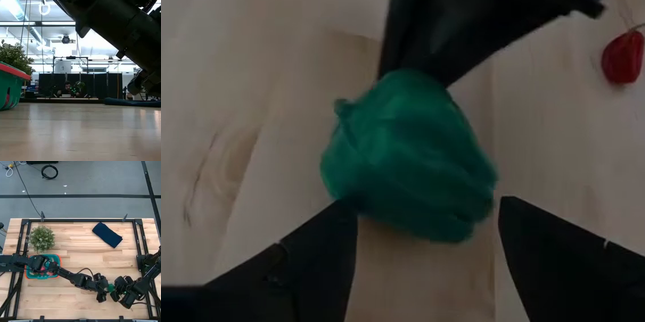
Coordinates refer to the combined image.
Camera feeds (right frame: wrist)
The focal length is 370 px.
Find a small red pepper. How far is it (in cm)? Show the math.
Pixel: (623, 55)
Edge pixels: (611, 41), (642, 54)
Size in the image = sqrt((642 - 611)^2 + (54 - 41)^2) = 34 px
True size: about 1.7 cm
Distance = focal length * true size / size in the image = 370 * 1.7 / 34 = 18.5 cm
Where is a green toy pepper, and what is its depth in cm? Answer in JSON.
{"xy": [410, 155], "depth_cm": 10.1}
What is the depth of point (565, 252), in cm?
7.2
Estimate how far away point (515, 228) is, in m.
0.095
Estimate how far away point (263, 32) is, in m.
0.166
